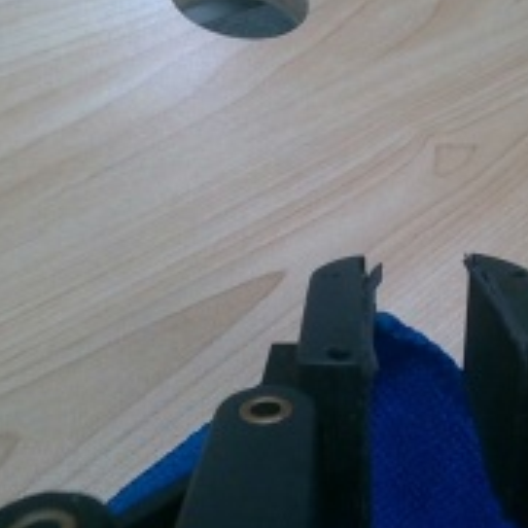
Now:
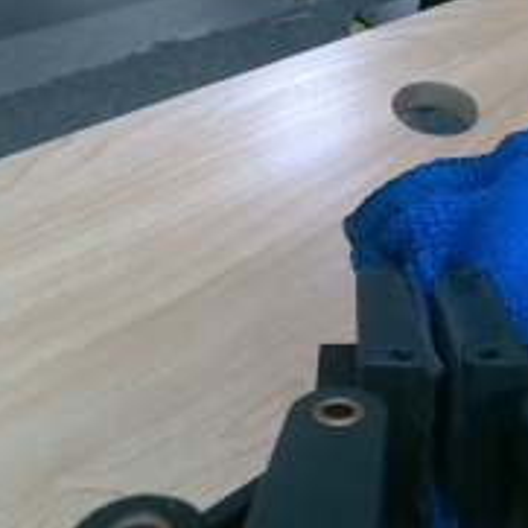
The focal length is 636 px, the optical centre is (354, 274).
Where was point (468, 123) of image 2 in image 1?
[292, 23]
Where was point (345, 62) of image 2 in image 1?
out of view
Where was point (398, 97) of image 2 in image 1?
out of view
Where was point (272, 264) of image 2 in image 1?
out of view
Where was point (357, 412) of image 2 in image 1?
on the gripper
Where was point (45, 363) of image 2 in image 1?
out of view
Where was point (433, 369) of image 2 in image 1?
on the gripper
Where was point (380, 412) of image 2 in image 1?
on the gripper
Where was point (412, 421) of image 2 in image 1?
on the gripper
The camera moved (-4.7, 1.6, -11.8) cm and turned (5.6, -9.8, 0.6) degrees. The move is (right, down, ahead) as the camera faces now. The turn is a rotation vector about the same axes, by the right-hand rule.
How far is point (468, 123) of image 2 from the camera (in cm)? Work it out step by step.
Match in image 1: (292, 23)
Lens distortion: small
With the camera's turn undone = (292, 23) rotated by (-5.6, 9.8, -0.6) degrees = (399, 93)
Shift in x = 399 - 468 = -69 px
Pixels from centre = 399 - 354 = 45 px
Depth = (focal length · move right - pixels from centre · move ahead) / shift = (636 · (-4.7) - 45 · (-11.8)) / (-69) = (-2989.2 - (-531)) / (-69) = -2458.2 / (-69) = 35.6 cm
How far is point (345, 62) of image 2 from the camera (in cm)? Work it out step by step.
Match in image 1: out of view, so can't triangulate
Depth by eye ≈ 38.1 cm
